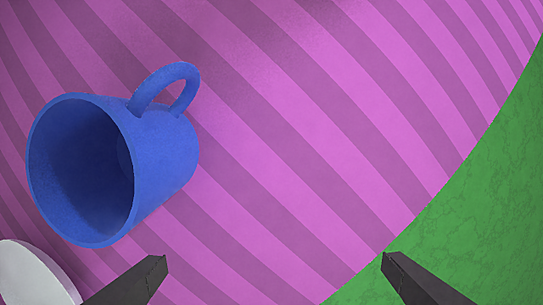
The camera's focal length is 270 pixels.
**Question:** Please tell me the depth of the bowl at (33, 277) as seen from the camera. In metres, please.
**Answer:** approximately 0.225 metres

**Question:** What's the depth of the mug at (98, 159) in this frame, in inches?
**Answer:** approximately 7.1 inches

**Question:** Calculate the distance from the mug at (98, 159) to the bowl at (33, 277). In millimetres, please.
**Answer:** approximately 232 millimetres

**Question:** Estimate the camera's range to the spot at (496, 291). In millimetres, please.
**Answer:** approximately 1058 millimetres

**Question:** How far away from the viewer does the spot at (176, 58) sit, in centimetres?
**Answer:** approximately 20.5 centimetres

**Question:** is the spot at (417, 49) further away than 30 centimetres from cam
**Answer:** no

